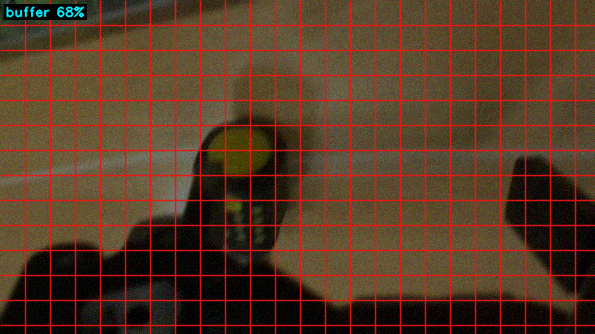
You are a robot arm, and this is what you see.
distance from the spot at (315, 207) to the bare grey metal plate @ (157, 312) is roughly 14.8 cm
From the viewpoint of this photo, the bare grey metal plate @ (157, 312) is 10.5 cm away.
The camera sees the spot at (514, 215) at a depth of 15.9 cm.
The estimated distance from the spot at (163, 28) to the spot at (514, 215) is 14.8 cm.
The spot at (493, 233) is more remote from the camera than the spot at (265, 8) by 3.7 cm.
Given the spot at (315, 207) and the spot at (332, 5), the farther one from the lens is the spot at (315, 207).
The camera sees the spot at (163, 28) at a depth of 20.8 cm.
